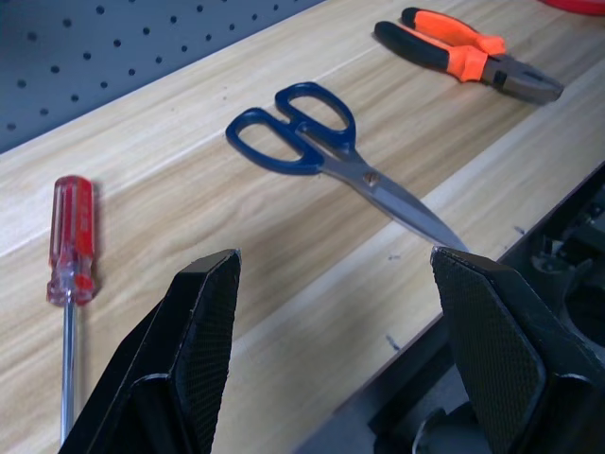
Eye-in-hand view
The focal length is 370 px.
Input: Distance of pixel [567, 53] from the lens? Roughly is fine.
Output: 293mm
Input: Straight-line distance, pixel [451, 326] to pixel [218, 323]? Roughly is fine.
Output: 59mm
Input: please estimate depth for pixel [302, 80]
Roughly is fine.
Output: 302mm
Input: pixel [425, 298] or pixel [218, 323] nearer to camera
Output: pixel [218, 323]
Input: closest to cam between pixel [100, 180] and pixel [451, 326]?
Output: pixel [451, 326]
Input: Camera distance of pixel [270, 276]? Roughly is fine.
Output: 203mm
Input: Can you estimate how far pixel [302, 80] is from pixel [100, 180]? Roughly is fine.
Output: 171mm
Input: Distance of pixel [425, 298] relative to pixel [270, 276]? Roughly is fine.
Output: 81mm
